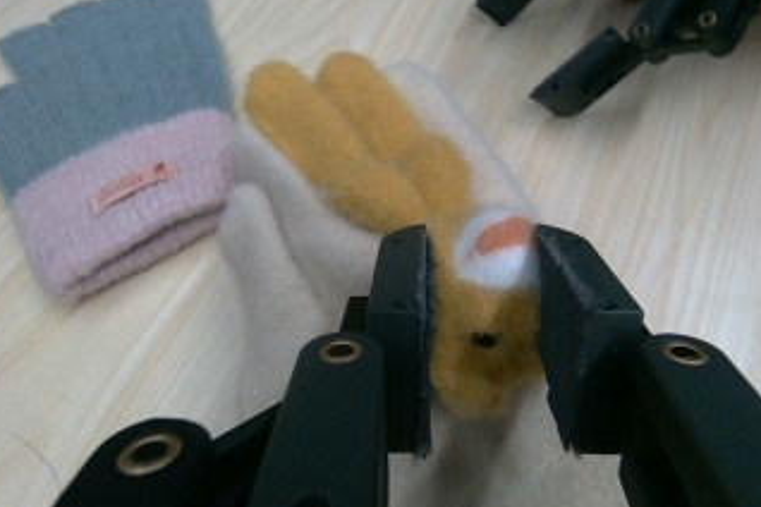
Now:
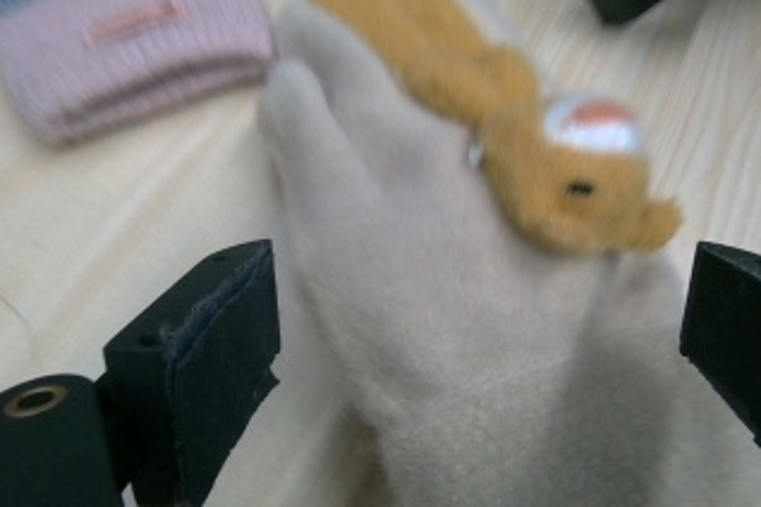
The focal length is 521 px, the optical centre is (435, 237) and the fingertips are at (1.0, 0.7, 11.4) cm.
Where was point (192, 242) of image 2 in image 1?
[191, 379]
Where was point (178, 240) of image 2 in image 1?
[178, 379]
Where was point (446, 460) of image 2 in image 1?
out of view
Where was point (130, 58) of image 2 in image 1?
[128, 221]
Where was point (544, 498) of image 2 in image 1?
out of view
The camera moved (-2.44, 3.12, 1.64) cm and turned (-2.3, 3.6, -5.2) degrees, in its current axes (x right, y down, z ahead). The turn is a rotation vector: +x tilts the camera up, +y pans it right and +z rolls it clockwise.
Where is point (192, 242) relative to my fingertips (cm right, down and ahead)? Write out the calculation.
In image 1: (191, 379)
Lens distortion: small
Corrected for the turn = (191, 379) rotated by (2.3, -3.6, 5.2) degrees = (141, 336)
Parallax in y = 336 - 242 = 94 px
Pixels from centre = 336 - 237 = 99 px
Depth = (focal length · move down - pixels from centre · move ahead) / parallax = (521 · 3.12 - 99 · 1.64) / 94 = (1625.52 - 162.36) / 94 = 1463.16 / 94 = 15.6 cm
Right of the camera = (x - centre x) · depth / focal length = (192 - 435) · 15.6 / 521 = -7.3 cm
Down from the camera = (y - centre y) · depth / focal length = (242 - 237) · 15.6 / 521 = 0.1 cm
Offset = (right, down, depth) - fingertips = (-7.3, 0.1, 15.6) - (1.0, 0.7, 11.4) = (-8.3, -0.6, 4.2) cm
Is that point where the fingertips would close? no
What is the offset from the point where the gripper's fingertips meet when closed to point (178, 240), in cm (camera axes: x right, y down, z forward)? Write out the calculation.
In image 1: (178, 379)
Lens distortion: small
Corrected for the turn = (178, 379) rotated by (2.3, -3.6, 5.2) degrees = (127, 335)
Parallax in y = 335 - 240 = 95 px
Pixels from centre = 335 - 237 = 98 px
Depth = (focal length · move down - pixels from centre · move ahead) / parallax = (521 · 3.12 - 98 · 1.64) / 95 = (1625.52 - 160.72) / 95 = 1464.8 / 95 = 15.4 cm
Right of the camera = (x - centre x) · depth / focal length = (178 - 435) · 15.4 / 521 = -7.6 cm
Down from the camera = (y - centre y) · depth / focal length = (240 - 237) · 15.4 / 521 = 0.1 cm
Offset = (right, down, depth) - fingertips = (-7.6, 0.1, 15.4) - (1.0, 0.7, 11.4) = (-8.6, -0.6, 4.0) cm
Is that point where the fingertips would close? no
